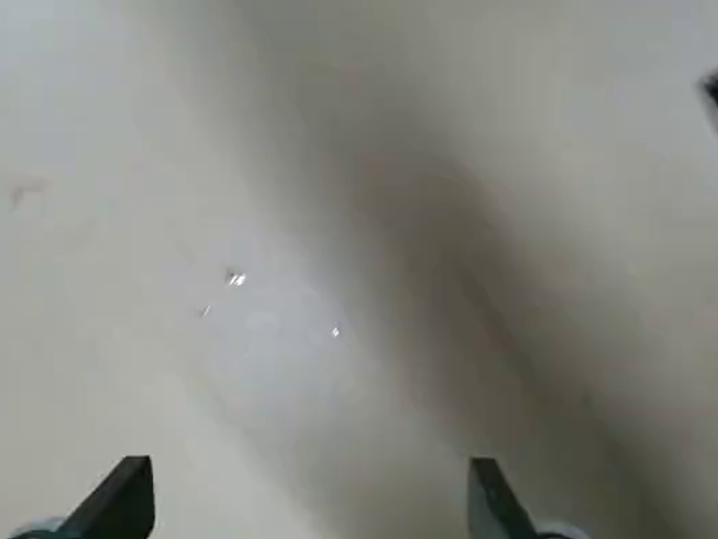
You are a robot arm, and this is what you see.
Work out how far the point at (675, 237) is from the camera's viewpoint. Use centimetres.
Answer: ~46.6 cm.
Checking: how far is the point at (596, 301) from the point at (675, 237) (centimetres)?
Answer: ~8.4 cm.
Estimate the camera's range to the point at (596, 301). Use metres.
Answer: ~0.478 m.
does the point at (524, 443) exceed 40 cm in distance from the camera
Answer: Yes.
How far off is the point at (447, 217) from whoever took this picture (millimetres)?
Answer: ~463 mm.
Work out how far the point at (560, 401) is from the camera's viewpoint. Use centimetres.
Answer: ~49.8 cm.
